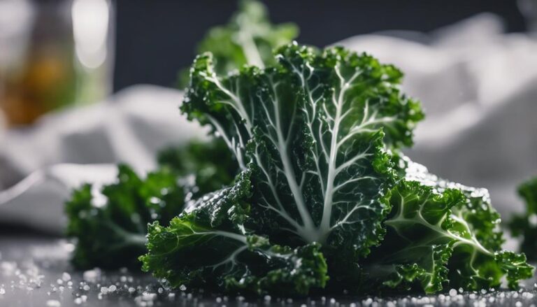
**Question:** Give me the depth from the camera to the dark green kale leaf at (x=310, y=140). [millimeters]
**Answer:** About 562 millimeters

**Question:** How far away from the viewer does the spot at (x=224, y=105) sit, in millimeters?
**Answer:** About 596 millimeters

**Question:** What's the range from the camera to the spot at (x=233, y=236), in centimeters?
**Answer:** About 56.2 centimeters

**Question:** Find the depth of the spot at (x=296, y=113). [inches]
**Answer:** About 22.8 inches

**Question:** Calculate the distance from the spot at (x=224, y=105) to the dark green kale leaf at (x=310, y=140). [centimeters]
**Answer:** About 5.8 centimeters

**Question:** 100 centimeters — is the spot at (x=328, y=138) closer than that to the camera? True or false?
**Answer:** True

